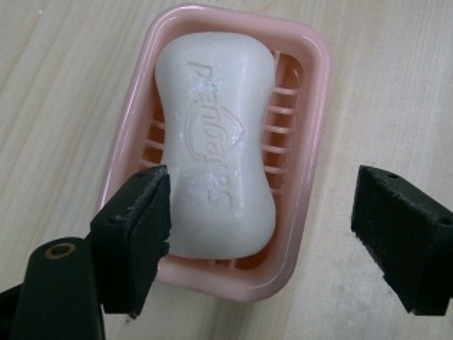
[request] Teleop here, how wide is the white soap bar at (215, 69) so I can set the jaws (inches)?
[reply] Something like 1.4 inches.
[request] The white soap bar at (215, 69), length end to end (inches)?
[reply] Best guess, 3.5 inches.
